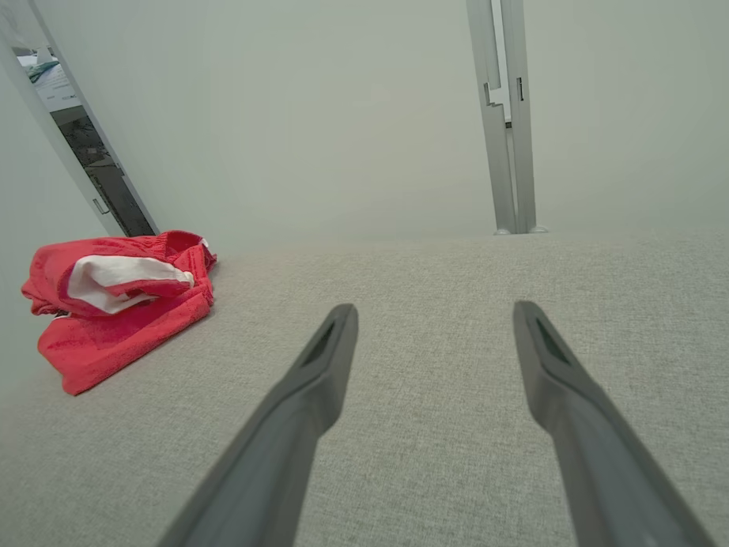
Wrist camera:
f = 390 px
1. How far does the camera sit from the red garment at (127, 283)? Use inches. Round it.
15
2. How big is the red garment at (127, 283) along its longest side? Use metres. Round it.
0.21
